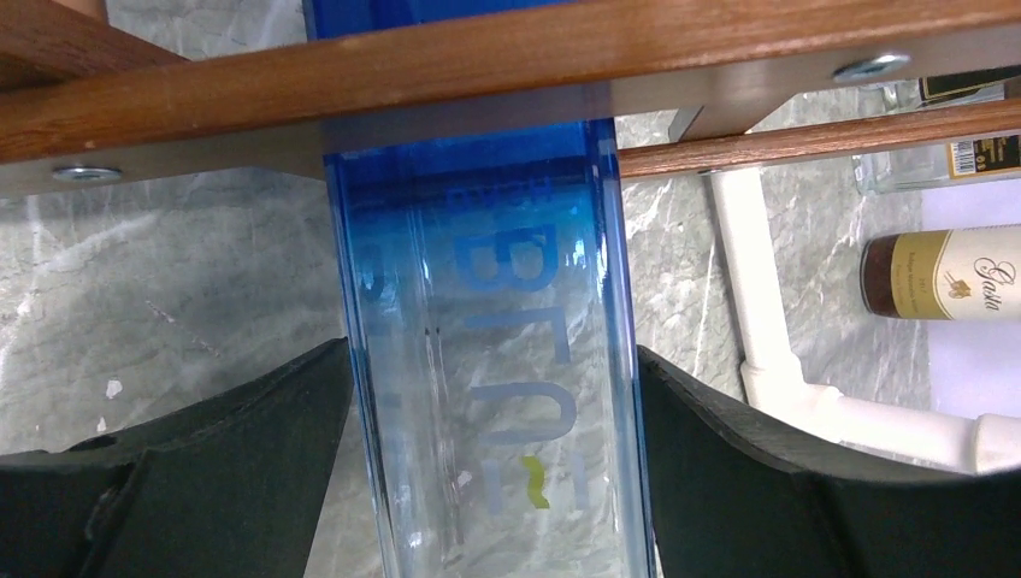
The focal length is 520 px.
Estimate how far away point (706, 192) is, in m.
0.307
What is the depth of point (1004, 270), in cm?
37.1
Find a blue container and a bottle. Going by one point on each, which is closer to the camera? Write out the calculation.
Blue container: at (479, 222), depth ≈ 9.8 cm
Bottle: at (937, 273), depth ≈ 40.2 cm
Compare the depths: 9.8 < 40.2
Closer: blue container
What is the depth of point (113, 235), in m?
0.141
